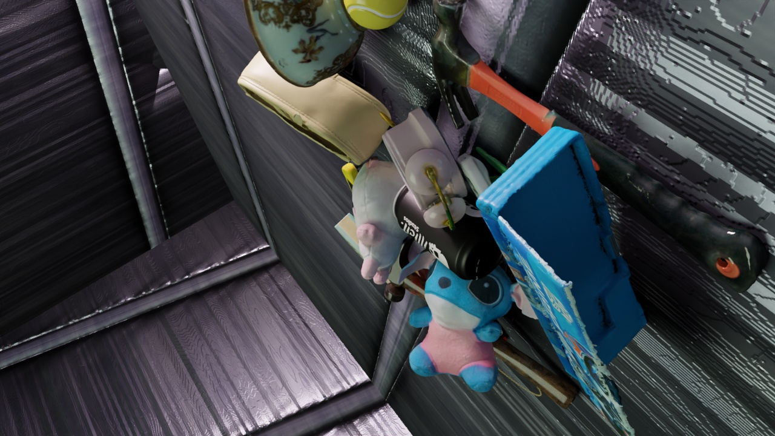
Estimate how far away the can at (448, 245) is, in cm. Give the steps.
Edges: (400, 190), (496, 267)
Actual span ≈ 15.5 cm
Span in the image = √((496 − 400)² + (267 − 190)²) = 123 px
Focal length ≈ 560 px
Depth = focal length × actual span ÷ span in the image = 560 × 15.5 ÷ 123 = 70.6 cm
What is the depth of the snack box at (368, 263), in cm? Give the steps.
Edges: (348, 213), (386, 282)
Actual span ≈ 15.0 cm
Span in the image = √((386 − 348)² + (282 − 213)²) = 79 px
Depth = focal length × actual span ÷ span in the image = 560 × 15.0 ÷ 79 = 106.3 cm
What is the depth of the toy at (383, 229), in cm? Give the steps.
Edges: (375, 160), (383, 283)
Actual span ≈ 18.0 cm
Span in the image = √((383 − 375)² + (283 − 160)²) = 123 px
Depth = focal length × actual span ÷ span in the image = 560 × 18.0 ÷ 123 = 82.0 cm
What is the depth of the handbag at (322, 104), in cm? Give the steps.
Edges: (250, 60), (381, 143)
Actual span ≈ 22.5 cm
Span in the image = √((381 − 250)² + (143 − 60)²) = 155 px
Depth = focal length × actual span ÷ span in the image = 560 × 22.5 ÷ 155 = 81.3 cm
